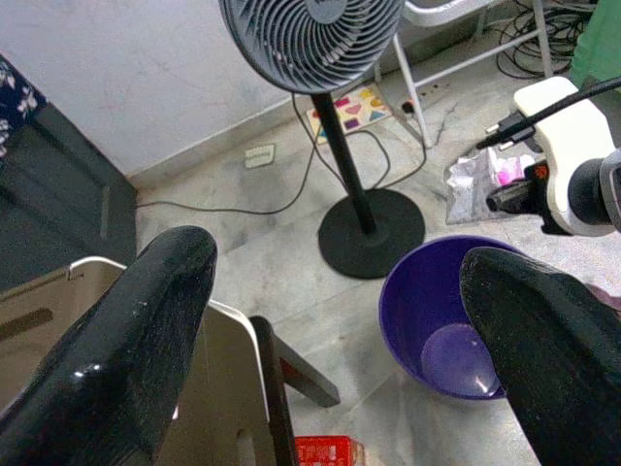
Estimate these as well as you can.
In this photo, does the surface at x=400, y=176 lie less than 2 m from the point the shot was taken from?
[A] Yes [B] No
[A] Yes
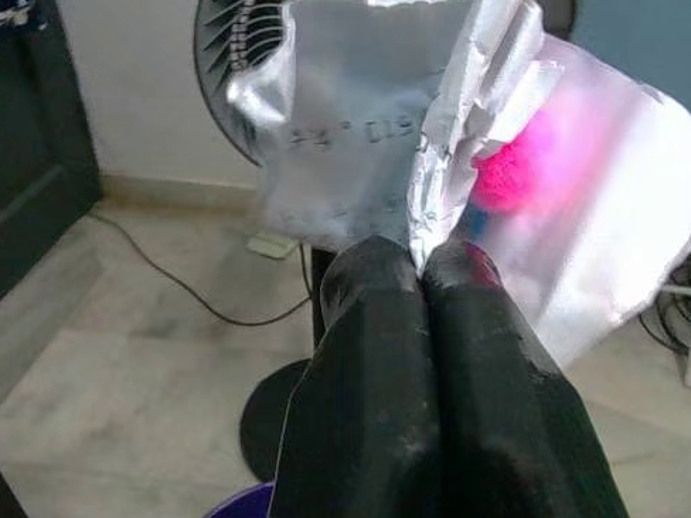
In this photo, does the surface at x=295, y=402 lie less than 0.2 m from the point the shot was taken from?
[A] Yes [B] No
[A] Yes
